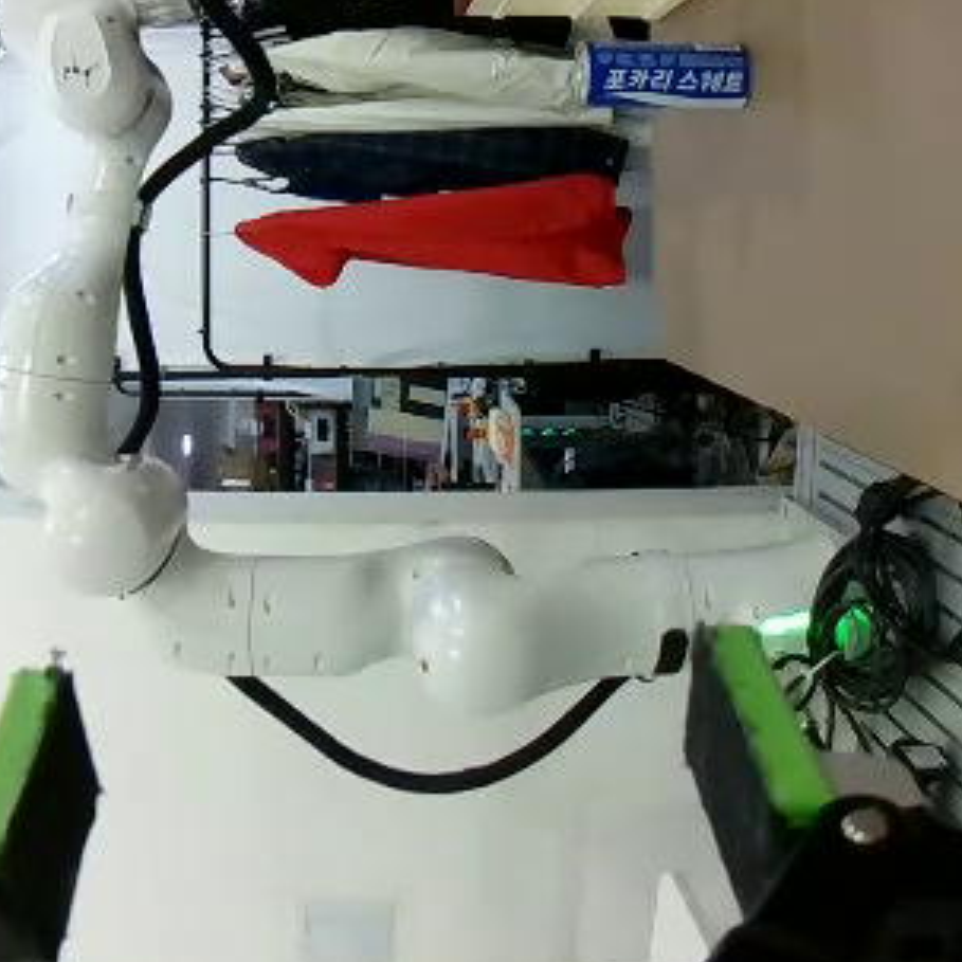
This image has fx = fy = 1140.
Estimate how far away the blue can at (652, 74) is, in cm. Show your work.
Physical size ≈ 12.7 cm
Edge pixels: (588, 74), (750, 74)
Size in the image = 750 - 588 = 162 px
Distance from the camera = focal length · physical size / size in the image = 1140 · 12.7 / 162 = 89.4 cm
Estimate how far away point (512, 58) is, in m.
1.997
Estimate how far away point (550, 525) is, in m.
2.060
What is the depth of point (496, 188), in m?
2.211
